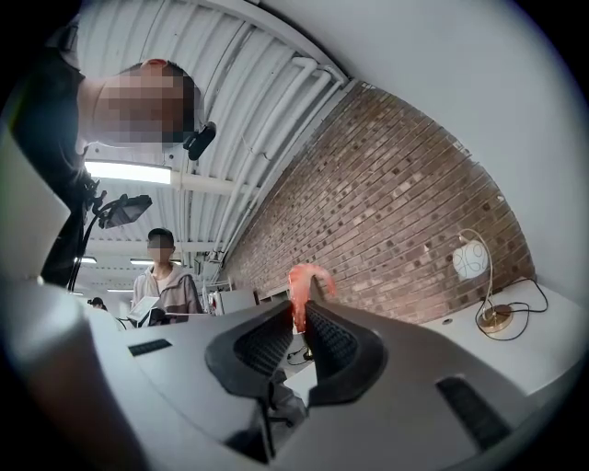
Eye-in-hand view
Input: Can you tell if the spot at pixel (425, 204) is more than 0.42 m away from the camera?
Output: Yep.
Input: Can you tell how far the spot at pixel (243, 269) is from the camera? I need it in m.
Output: Relative to the camera, the spot at pixel (243, 269) sits at a depth of 2.292 m.
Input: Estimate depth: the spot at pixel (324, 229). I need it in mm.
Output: From the lens, the spot at pixel (324, 229) is about 1066 mm away.
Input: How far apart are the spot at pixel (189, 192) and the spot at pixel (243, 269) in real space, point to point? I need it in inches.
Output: From the spot at pixel (189, 192) to the spot at pixel (243, 269) it is 58.4 in.
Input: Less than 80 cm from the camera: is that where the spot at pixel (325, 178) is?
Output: Nope.
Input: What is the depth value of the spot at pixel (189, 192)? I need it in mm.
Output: The spot at pixel (189, 192) appears at a camera distance of 1552 mm.
